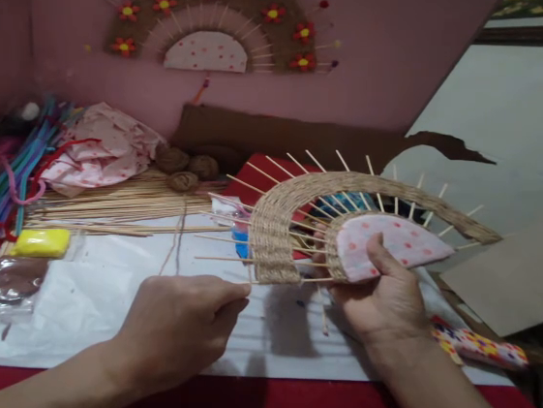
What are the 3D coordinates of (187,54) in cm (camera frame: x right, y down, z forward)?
(-13.7, -34.3, 45.3)

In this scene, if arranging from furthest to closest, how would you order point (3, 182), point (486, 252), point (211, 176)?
point (486, 252) > point (211, 176) > point (3, 182)

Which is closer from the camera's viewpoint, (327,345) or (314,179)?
(327,345)

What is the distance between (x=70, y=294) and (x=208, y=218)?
0.24 m

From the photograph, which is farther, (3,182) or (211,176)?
(211,176)

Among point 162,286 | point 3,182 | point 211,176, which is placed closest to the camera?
point 162,286

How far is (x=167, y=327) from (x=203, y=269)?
0.19 metres

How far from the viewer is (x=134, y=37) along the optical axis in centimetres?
40.9

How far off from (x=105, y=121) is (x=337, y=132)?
1.546 ft

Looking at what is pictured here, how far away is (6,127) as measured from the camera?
387mm

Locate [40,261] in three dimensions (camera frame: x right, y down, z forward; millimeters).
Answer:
(-265, 93, 326)

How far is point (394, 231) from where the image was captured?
1.408ft

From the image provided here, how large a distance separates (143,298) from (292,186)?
0.837 ft

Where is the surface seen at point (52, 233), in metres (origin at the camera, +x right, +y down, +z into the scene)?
(-0.280, 0.056, 0.357)

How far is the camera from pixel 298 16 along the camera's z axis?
1.490 feet

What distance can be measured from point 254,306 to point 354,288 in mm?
112

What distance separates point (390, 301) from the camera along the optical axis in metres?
0.36

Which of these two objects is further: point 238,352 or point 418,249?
point 418,249

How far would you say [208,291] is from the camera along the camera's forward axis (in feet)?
0.81

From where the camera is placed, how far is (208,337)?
241mm

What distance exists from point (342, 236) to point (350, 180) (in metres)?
0.13

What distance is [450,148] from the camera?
0.72 m

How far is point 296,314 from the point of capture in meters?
0.41
